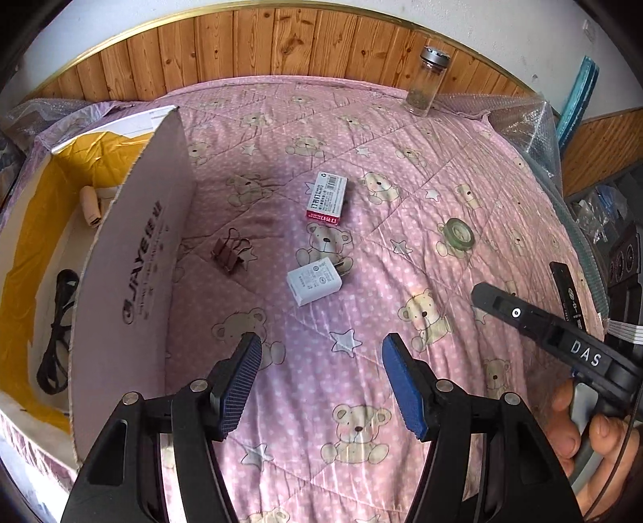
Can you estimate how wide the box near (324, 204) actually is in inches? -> 1.5 inches.
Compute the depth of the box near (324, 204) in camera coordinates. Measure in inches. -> 10.6 inches.
